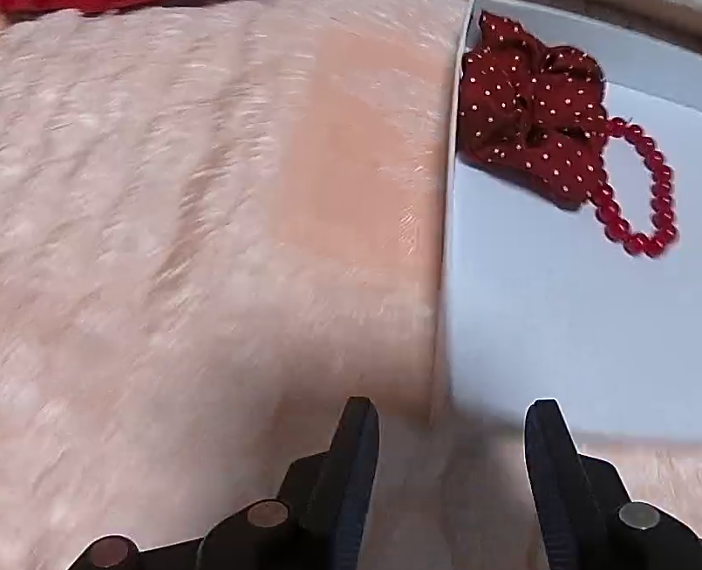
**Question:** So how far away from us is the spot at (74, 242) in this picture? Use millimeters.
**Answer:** Around 193 mm.

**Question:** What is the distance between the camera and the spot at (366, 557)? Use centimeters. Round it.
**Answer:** Depth: 15 cm.

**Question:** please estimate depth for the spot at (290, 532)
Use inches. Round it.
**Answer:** Maybe 3 in.

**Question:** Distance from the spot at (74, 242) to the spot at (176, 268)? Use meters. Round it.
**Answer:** Roughly 0.05 m in a straight line.

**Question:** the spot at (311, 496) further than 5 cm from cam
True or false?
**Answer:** true

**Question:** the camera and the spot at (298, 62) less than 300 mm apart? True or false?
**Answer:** true

